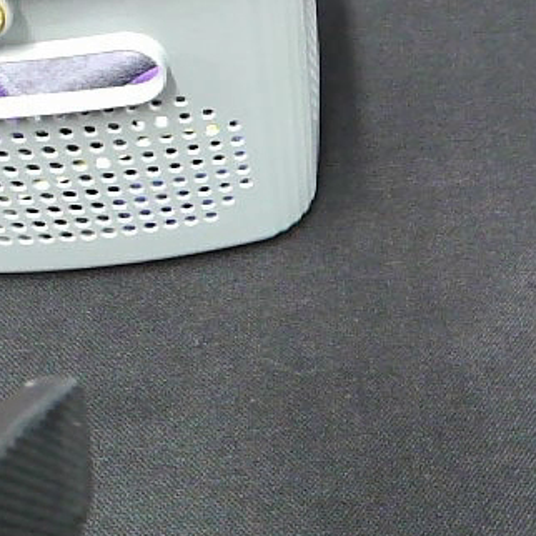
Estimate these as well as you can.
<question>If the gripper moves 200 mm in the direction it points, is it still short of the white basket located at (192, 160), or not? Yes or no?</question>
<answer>Yes</answer>
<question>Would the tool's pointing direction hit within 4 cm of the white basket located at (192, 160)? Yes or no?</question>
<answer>No</answer>
